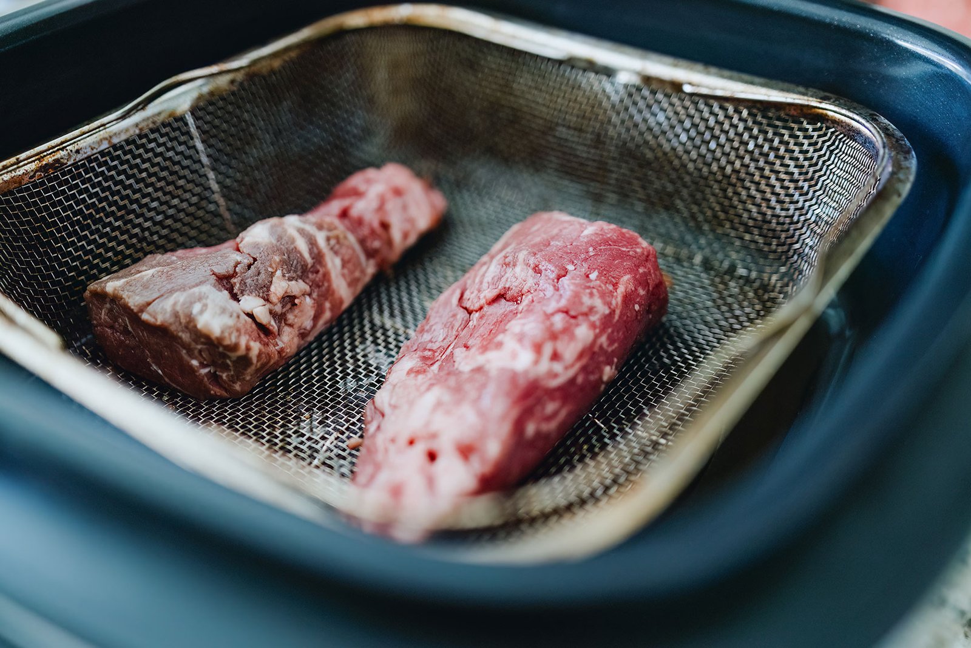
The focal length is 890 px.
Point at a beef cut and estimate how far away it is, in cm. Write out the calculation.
Location: (260, 286)
Edge pixels: (111, 359), (440, 196)
Span in the image = √((440 − 111)² + (359 − 196)²) = 367 px
Actual span ≈ 11.5 cm
Depth = focal length × actual span ÷ span in the image = 890 × 11.5 ÷ 367 = 27.9 cm
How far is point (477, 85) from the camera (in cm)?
36.3
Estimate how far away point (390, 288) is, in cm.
33.1
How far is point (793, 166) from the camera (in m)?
0.306
